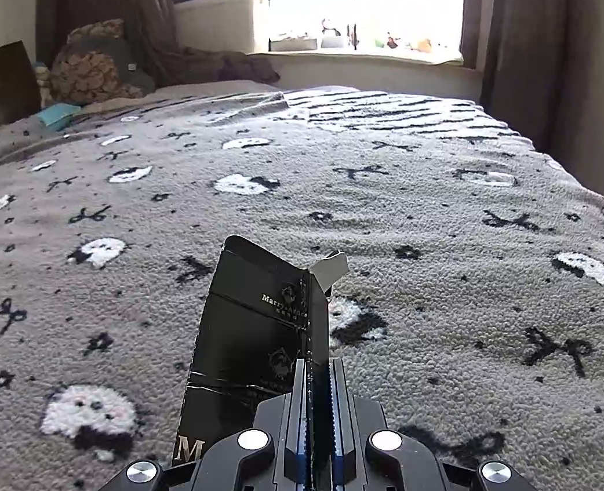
Question: what depth is the spot at pixel 139,402 at
(in cm)
Answer: roughly 23.7 centimeters

Question: In terms of distance from the camera, by what margin does the spot at pixel 546,77 exceed the spot at pixel 584,248 (cm)?
Answer: roughly 77.4 centimeters

Question: Please estimate how far the spot at pixel 164,104 lies from the spot at pixel 584,248. (in cm)
Answer: roughly 132.5 centimeters

